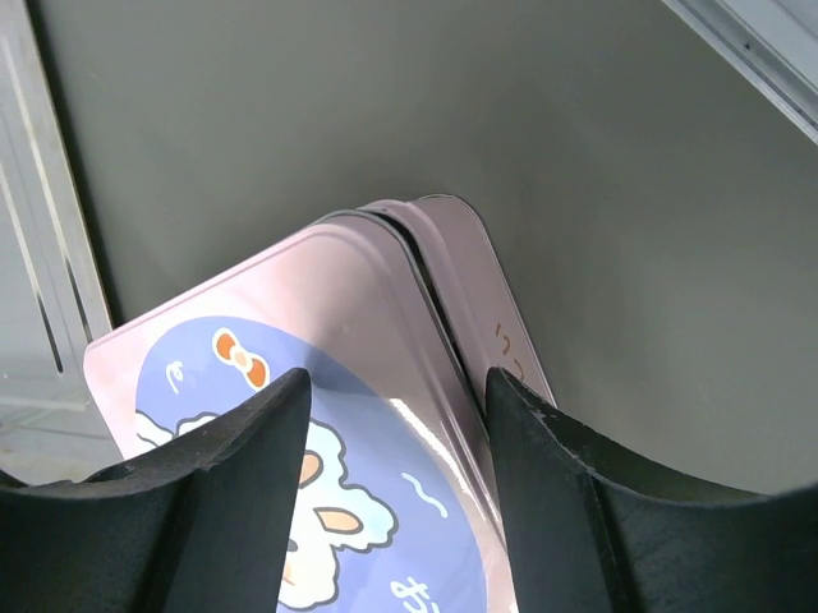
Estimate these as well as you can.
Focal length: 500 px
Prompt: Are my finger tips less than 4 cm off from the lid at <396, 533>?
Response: no

